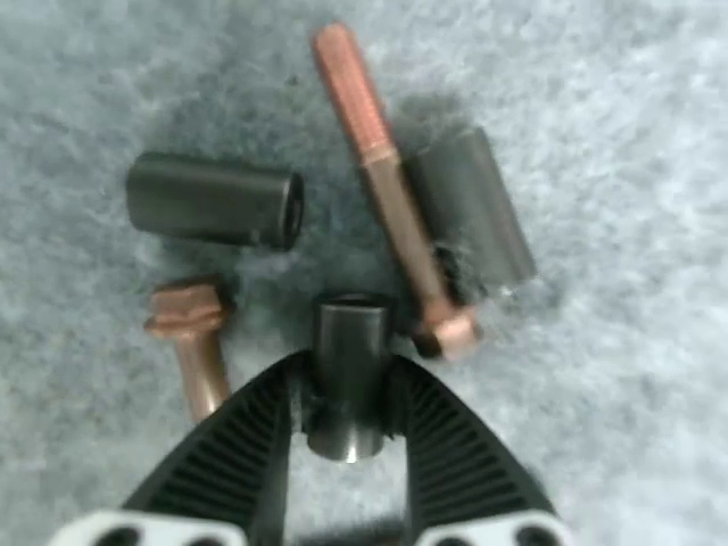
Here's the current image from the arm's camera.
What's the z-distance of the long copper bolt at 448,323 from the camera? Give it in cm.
Approximately 10.8 cm.
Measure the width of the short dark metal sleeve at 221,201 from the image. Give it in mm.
I'd put it at 17 mm.
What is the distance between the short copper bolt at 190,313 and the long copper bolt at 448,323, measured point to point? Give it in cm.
Approximately 5.5 cm.
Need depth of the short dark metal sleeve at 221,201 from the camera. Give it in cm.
It's 10.4 cm away.
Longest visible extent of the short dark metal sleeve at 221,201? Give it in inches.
It comes to about 1.4 in.
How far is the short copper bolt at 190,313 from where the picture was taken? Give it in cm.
Depth: 11.1 cm.
